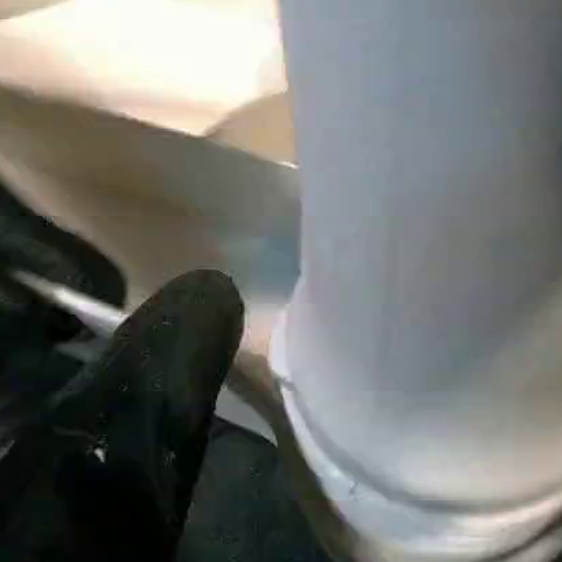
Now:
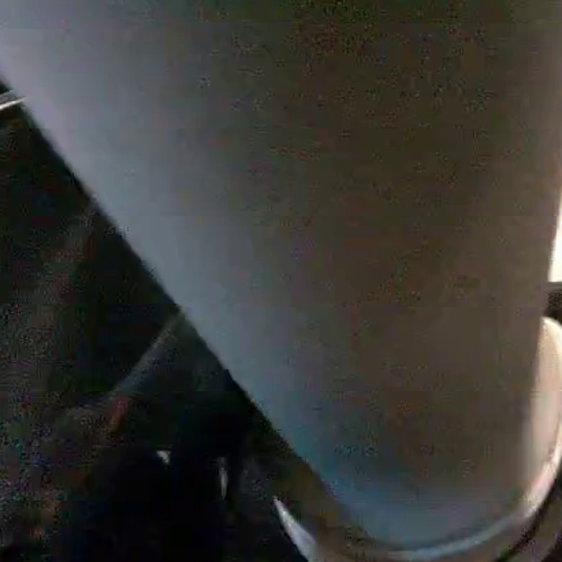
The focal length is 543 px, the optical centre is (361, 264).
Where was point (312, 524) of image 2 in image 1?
on the gripper
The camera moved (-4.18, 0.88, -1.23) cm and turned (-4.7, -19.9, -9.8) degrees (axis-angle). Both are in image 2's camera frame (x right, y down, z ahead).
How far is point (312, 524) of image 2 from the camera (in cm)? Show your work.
Same point in image 1: it moves with the camera, so can't triangulate
Estimated depth ~ 8.8 cm
